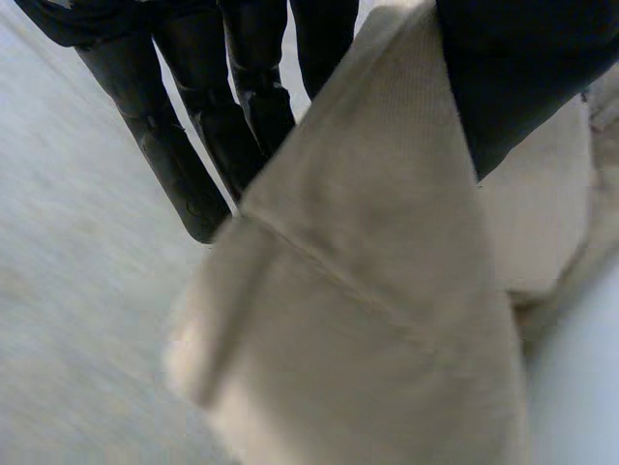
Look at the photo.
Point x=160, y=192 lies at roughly 22.9 in from the camera.
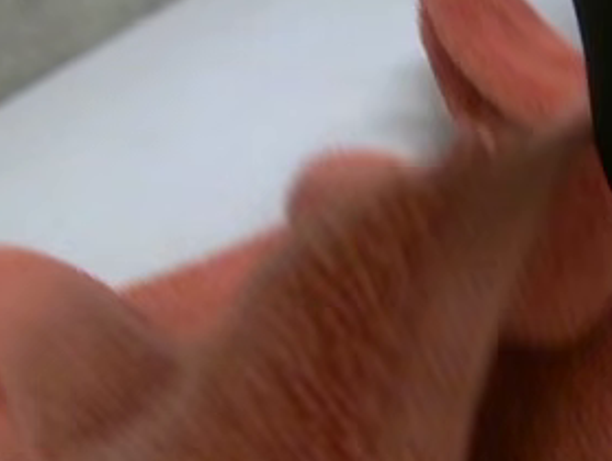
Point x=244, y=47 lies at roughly 21.8 in from the camera.
